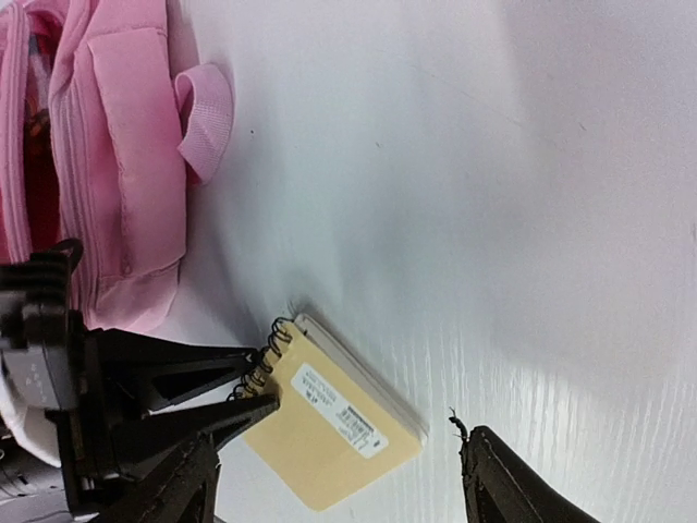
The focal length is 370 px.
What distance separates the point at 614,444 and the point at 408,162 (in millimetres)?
129

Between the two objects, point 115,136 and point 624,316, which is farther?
point 115,136

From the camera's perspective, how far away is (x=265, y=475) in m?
0.223

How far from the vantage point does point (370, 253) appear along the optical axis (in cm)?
14.3

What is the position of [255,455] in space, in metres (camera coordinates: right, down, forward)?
(-0.057, 0.129, 0.223)

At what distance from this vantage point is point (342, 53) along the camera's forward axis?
130 mm

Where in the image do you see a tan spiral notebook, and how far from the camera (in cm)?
(338,430), 16.2 cm

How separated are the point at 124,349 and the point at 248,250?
7.8 centimetres

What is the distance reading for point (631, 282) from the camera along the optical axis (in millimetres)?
91

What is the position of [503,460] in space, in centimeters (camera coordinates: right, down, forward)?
(3.8, 4.6, 7.3)

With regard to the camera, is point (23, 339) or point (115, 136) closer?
point (23, 339)

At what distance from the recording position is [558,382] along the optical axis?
0.361 feet

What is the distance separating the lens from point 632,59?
7.7cm

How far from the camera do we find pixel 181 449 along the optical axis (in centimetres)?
7.8

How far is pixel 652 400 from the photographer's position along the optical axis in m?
0.090

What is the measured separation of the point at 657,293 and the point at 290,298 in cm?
14.7

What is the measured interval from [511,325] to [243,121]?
145mm

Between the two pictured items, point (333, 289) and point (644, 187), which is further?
point (333, 289)
